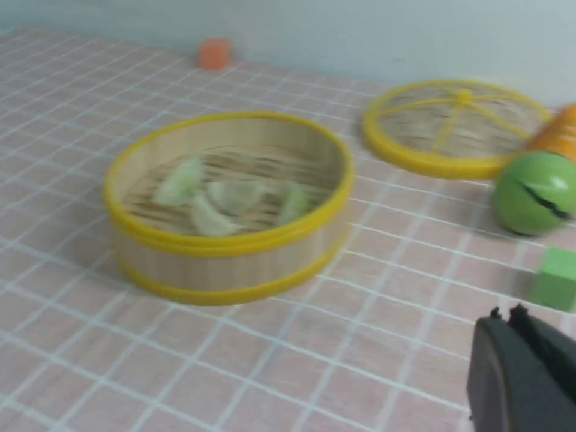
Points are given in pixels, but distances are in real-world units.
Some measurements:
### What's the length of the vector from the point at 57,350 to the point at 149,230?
Around 11.4 cm, point to point.

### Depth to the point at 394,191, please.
The depth is 56.8 cm.

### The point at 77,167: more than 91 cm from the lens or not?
no

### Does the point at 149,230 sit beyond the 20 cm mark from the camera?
yes

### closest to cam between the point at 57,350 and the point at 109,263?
The point at 57,350 is in front.

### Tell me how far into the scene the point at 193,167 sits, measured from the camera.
53.7 cm, roughly.

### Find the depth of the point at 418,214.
Somewhere near 53.4 cm.

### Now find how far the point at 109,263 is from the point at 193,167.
About 12.1 cm, straight-line.

